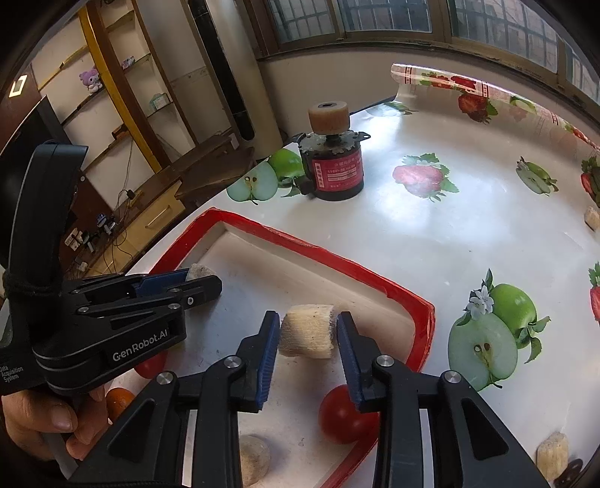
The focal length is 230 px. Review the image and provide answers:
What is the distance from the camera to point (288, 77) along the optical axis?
1.341 metres

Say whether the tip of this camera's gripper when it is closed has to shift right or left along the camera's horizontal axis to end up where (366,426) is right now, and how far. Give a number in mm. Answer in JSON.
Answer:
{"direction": "right", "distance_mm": 28}

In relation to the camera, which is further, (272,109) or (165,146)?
(272,109)

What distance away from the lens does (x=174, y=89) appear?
124.1 centimetres

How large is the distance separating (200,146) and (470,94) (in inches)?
58.17

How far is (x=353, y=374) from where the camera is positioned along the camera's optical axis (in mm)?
74

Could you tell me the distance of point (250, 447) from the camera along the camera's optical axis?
9.4cm

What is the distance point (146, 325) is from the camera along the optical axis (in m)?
0.081

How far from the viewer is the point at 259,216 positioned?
0.228 m

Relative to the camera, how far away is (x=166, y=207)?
1397mm

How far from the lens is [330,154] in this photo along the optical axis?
181 mm

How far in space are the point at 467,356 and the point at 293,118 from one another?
2028 millimetres

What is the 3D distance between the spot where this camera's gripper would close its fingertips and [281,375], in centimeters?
4.1

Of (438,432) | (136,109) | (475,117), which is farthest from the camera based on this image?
(136,109)

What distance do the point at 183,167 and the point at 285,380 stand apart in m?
1.360

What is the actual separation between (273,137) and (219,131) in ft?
1.662

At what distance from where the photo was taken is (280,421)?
0.115 meters

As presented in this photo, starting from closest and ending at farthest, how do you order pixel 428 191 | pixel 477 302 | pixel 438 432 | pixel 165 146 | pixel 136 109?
pixel 438 432 → pixel 477 302 → pixel 428 191 → pixel 136 109 → pixel 165 146

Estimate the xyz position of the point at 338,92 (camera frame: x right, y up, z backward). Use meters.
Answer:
(0.213, 1.081, -1.213)

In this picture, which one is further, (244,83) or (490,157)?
(244,83)

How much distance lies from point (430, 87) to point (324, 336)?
1.441 feet

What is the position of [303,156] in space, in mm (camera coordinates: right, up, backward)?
(-3, 93, -197)

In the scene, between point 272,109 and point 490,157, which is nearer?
point 490,157

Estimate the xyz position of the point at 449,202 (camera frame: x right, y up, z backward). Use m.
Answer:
(0.139, 0.054, -0.188)

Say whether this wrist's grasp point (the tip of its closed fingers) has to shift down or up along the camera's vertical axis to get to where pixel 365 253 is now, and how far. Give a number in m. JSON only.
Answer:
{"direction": "up", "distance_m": 0.041}

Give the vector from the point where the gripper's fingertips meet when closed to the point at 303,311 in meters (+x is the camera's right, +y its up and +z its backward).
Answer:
(-0.002, 0.007, -0.001)

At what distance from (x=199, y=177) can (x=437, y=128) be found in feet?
3.322
